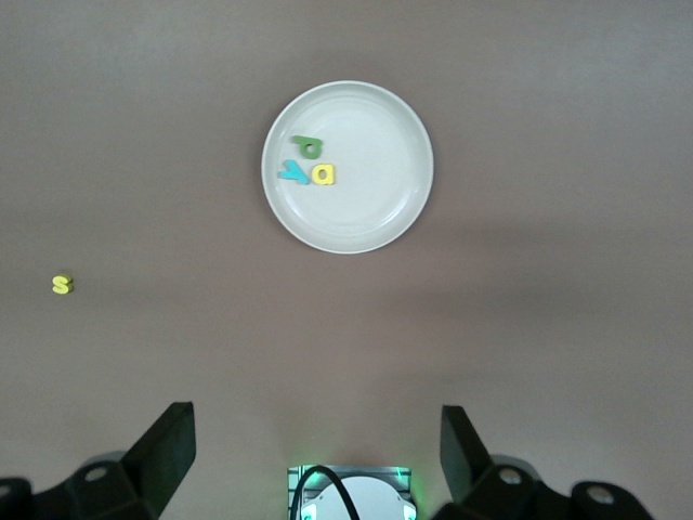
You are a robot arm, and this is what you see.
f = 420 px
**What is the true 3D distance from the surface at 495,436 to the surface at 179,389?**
About 48.5 centimetres, straight-line.

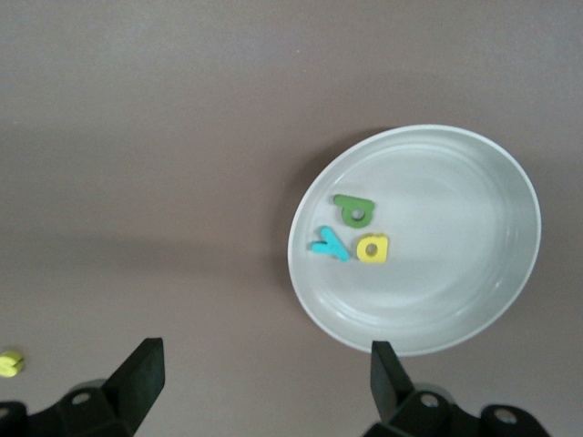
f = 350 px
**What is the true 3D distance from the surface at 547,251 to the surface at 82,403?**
About 34.9 centimetres, straight-line.

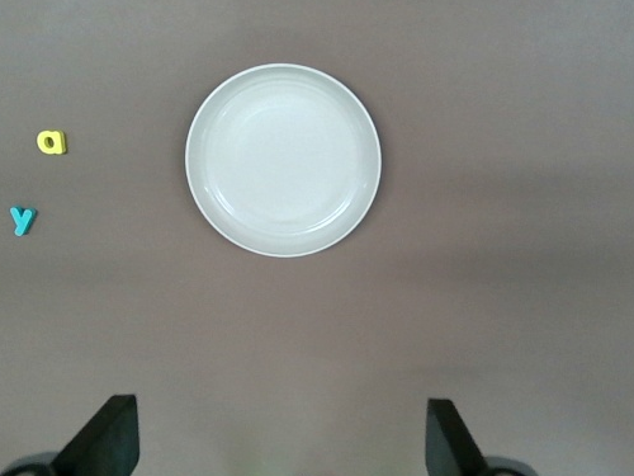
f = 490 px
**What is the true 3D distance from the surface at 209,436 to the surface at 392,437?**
About 23.8 centimetres, straight-line.

